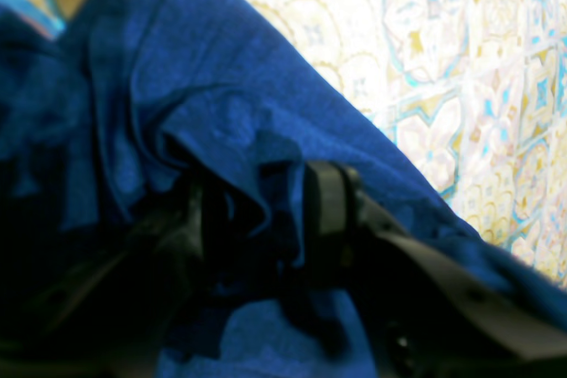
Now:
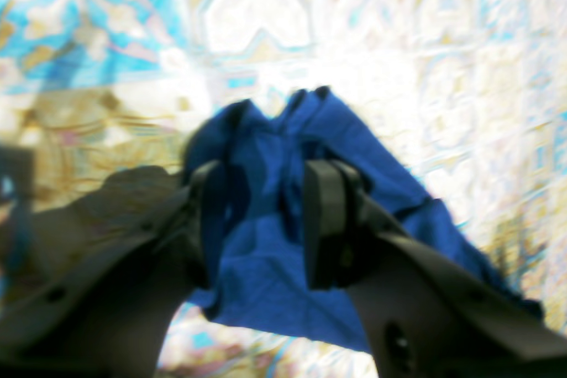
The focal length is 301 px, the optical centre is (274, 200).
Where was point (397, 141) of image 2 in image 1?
[347, 71]
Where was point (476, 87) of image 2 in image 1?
out of view
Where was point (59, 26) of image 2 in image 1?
out of view
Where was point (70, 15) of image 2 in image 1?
out of view
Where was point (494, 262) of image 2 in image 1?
[483, 232]
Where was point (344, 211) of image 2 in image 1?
on the gripper
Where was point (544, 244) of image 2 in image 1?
[539, 203]
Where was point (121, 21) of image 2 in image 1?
out of view
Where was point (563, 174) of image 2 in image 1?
[565, 115]
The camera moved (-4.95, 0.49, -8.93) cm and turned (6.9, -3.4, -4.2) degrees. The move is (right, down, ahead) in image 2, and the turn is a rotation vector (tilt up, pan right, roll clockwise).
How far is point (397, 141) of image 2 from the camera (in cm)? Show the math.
In image 1: (347, 71)
Lens distortion: small
Corrected for the turn = (347, 71) rotated by (-6.9, 3.4, 4.2) degrees = (371, 116)
Parallax in x = 371 - 397 = -26 px
Pixels from centre = 371 - 274 = 97 px
Depth = (focal length * move right - pixels from centre * move ahead) / parallax = (301 * (-4.95) - 97 * (-8.93)) / (-26) = (-1489.95 - (-866.21)) / (-26) = -623.74 / (-26) = 24.0 cm
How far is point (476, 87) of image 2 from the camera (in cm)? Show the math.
In image 1: out of view, so can't triangulate
Depth ≈ 28.5 cm
